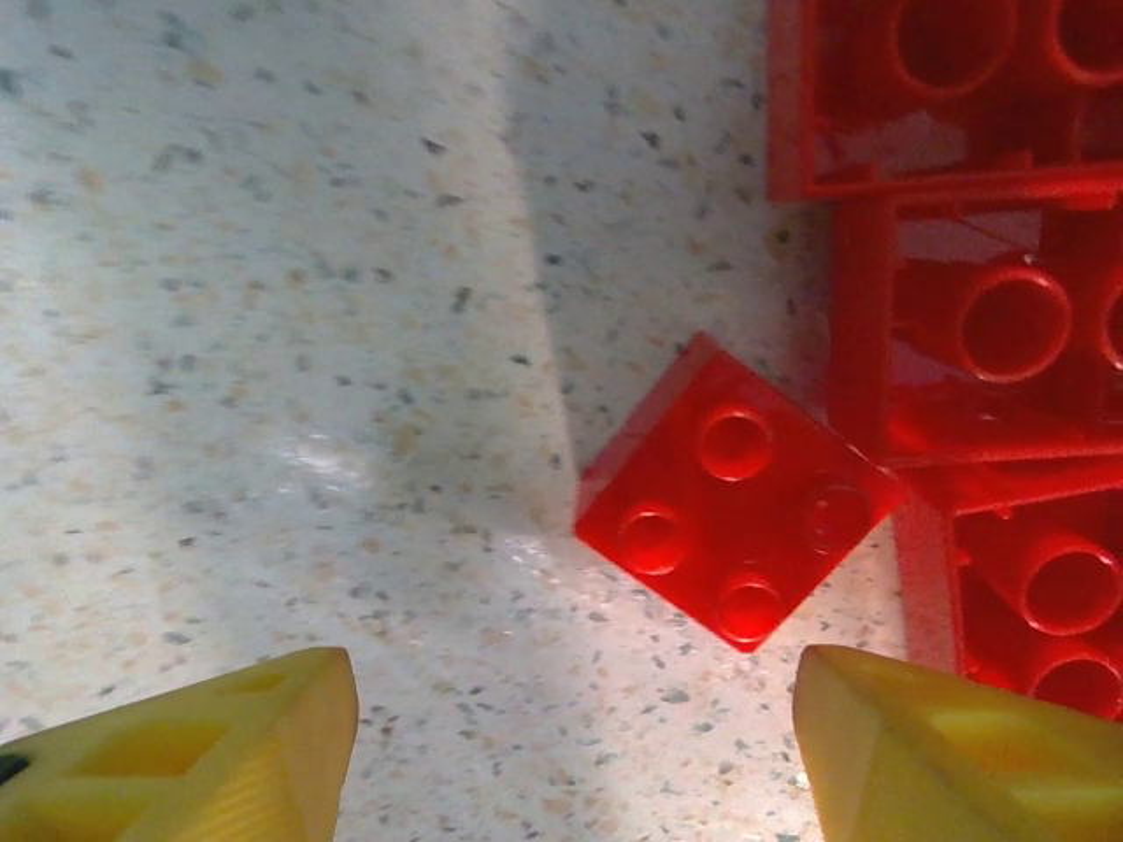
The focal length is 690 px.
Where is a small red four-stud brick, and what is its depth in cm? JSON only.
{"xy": [737, 490], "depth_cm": 8.8}
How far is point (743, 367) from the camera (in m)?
0.09
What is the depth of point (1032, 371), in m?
0.08
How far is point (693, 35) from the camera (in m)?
0.09
